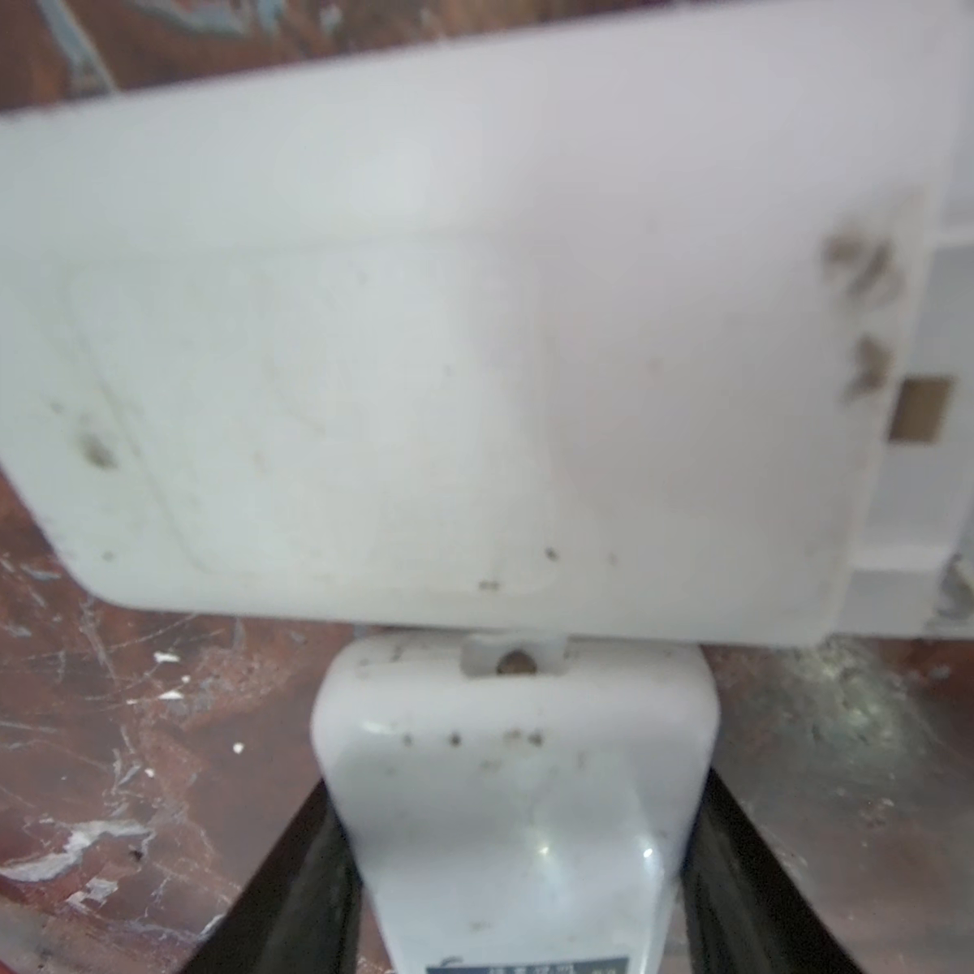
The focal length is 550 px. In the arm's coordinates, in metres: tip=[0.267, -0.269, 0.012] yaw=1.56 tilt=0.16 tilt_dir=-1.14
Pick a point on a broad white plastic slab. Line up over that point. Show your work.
Broad white plastic slab: at (515, 793)
Spot straight below the gripper: (527, 801)
Error right in the picture ≈ 0.000 m
Error up in the picture ≈ 0.019 m
Picture right, in the arm's axes = (cos(yaw), sin(yaw)) = (cos(1.56), sin(1.56)) = (0.011, 1.000)
Picture up, in the arm's axes = (-sin(yaw), cos(yaw)) = (-1.000, 0.011)
Move = error right × picture right + error up × picture up = 0.000 × (0.011, 1.000) + 0.019 × (-1.000, 0.011) = (-0.019, 0.000) m
Target = tip + move = (0.267, -0.269) + (-0.019, 0.000) = (0.248, -0.269) m
Length of the move = √((-0.019)² + 0.000²) = 0.019 m
Lined up before the move (within 0.02 m)? 0.019 < 0.02, so yes
